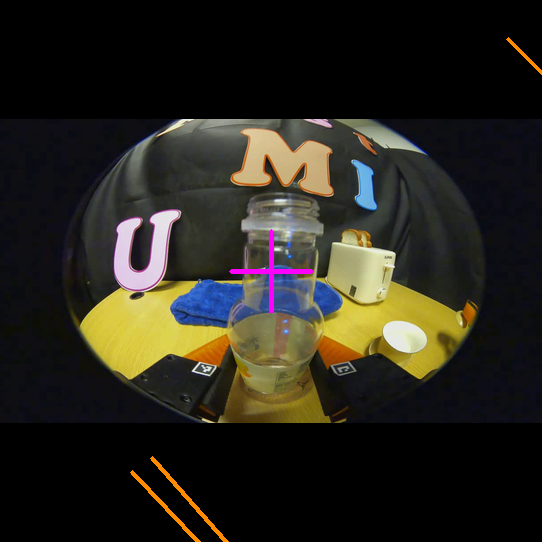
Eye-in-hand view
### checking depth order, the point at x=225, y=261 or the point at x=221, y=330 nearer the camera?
the point at x=221, y=330

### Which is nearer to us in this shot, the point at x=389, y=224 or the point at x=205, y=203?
the point at x=205, y=203

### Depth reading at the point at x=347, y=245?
~0.365 m

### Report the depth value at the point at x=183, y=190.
~0.300 m

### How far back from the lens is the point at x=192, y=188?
~0.306 m

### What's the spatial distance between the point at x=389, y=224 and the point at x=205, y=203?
~0.828 m

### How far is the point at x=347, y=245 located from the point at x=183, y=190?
~0.524 m

